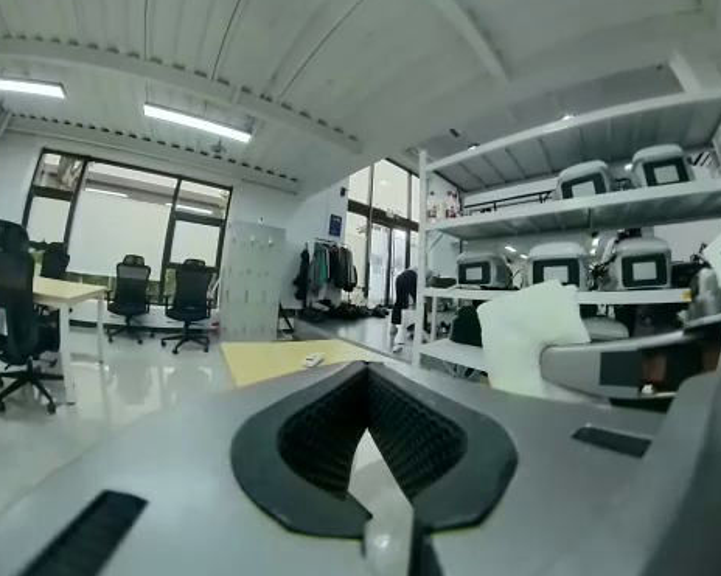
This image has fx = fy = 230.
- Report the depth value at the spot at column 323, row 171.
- 344.2 centimeters
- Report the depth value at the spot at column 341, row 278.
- 437.7 centimeters
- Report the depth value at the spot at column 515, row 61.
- 113.2 centimeters
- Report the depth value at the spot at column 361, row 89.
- 175.8 centimeters
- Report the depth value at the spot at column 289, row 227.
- 416.2 centimeters
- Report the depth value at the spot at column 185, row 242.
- 333.0 centimeters
